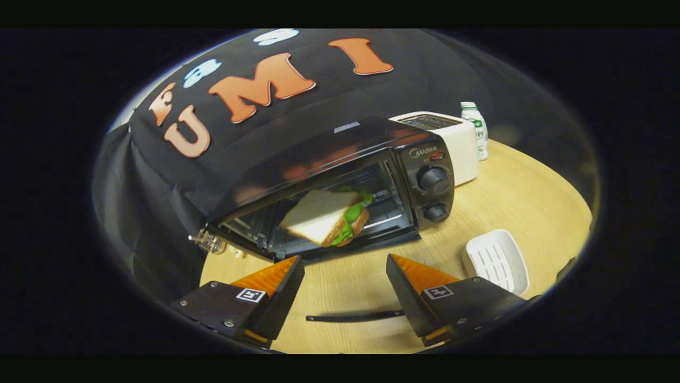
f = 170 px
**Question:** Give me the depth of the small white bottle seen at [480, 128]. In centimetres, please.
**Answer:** 27

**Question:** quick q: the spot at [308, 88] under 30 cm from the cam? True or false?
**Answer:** False

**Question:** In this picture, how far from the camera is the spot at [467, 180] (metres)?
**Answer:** 0.29

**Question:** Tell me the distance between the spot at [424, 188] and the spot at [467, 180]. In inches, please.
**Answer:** 8

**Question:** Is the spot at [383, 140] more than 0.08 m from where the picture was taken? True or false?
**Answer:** True

